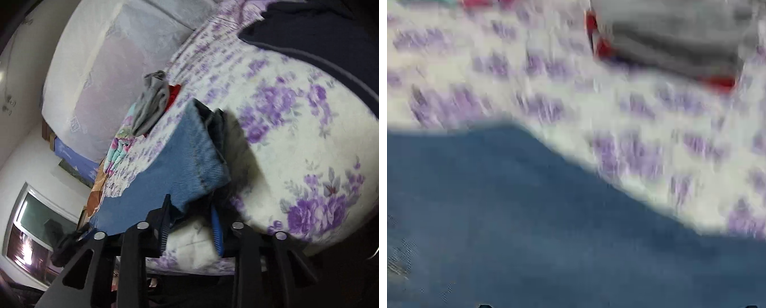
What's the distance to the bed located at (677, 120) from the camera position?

Somewhere near 357 mm.

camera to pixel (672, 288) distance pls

146 mm, roughly.

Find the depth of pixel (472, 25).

390 mm or so.

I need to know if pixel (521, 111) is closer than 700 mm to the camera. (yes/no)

Yes.

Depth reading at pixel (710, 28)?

I'd say 431 mm.

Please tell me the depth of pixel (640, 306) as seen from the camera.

Looks like 135 mm.

